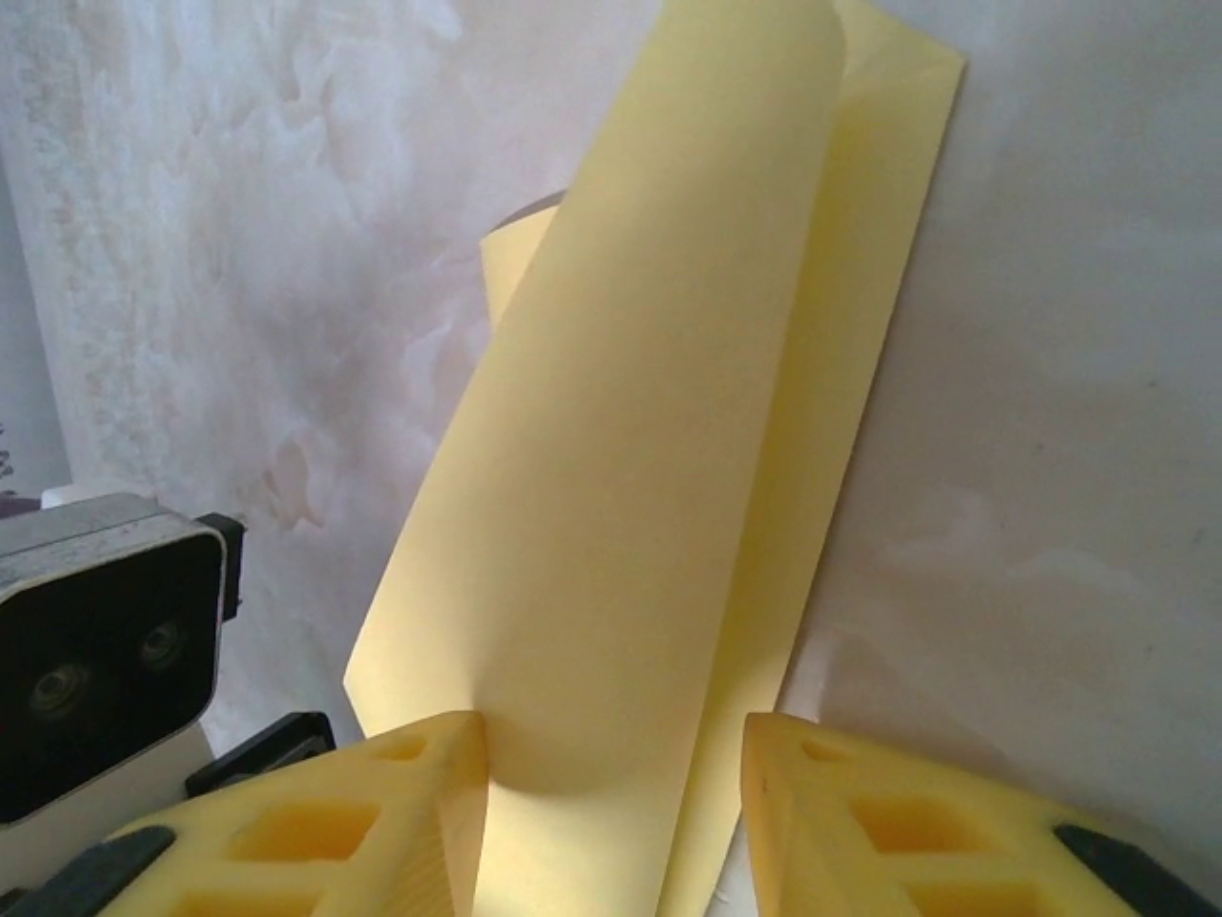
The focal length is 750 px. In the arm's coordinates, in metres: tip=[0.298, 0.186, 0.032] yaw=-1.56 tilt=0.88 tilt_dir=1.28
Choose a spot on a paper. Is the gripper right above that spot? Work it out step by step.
Paper: pixel (596, 583)
Spot straight below the gripper: (628, 744)
Offset right in the image ~ -0.006 m
Offset up in the image ~ 0.021 m
Image right, in the arm's axes = (cos(yaw), sin(yaw)) = (cos(-1.56), sin(-1.56)) = (0.011, -1.000)
Image up, in the arm's axes = (-sin(yaw), cos(yaw)) = (1.000, 0.011)
Move = offset right * image right + offset up * image up = -0.006 * (0.011, -1.000) + 0.021 * (1.000, 0.011) = (0.021, 0.006) m
Target = tip + move = (0.298, 0.186) + (0.021, 0.006) = (0.319, 0.192) m
Length of the move = sqrt(0.021**2 + 0.006**2) = 0.022 m
Lined up (within 0.02 m)? 0.022 >= 0.02, so no
